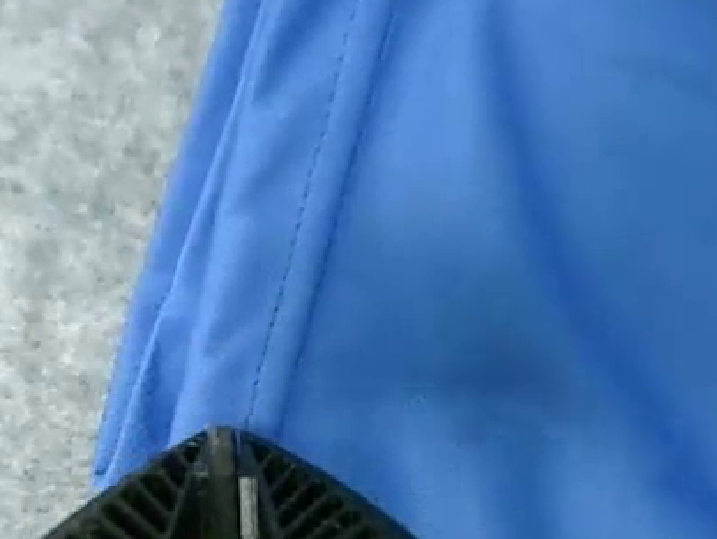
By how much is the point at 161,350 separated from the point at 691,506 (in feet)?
0.307

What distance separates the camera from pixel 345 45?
0.395 ft

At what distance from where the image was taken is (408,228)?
0.127 metres

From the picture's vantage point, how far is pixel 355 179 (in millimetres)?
124

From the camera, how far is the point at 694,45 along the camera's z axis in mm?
127

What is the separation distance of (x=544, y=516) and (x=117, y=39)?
10.5 cm

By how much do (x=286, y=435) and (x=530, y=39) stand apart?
0.072m

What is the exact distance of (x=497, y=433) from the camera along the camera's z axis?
138mm

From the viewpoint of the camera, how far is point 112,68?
11.9 cm

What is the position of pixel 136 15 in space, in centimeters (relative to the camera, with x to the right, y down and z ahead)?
(-3.2, -3.7, 11.7)

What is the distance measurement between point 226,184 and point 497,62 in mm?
44

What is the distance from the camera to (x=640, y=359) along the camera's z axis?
0.447 feet

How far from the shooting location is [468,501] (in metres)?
0.140

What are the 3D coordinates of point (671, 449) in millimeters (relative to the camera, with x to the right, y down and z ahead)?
(52, 30, 140)

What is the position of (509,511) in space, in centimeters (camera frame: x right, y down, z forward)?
(2.6, 4.2, 14.0)

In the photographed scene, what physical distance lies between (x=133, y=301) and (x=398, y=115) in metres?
0.052

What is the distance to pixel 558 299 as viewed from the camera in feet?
0.434

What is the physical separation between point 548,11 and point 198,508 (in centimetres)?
8.9
